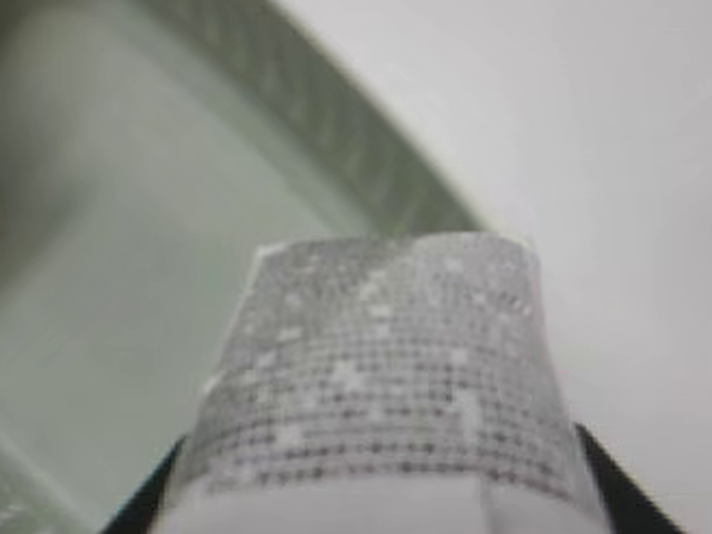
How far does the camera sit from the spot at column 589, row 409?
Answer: ~35.0 centimeters.
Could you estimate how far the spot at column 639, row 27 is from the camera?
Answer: ~36.0 centimeters.
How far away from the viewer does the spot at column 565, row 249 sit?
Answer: ~35.5 centimeters.
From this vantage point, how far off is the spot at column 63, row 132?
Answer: ~36.6 centimeters.
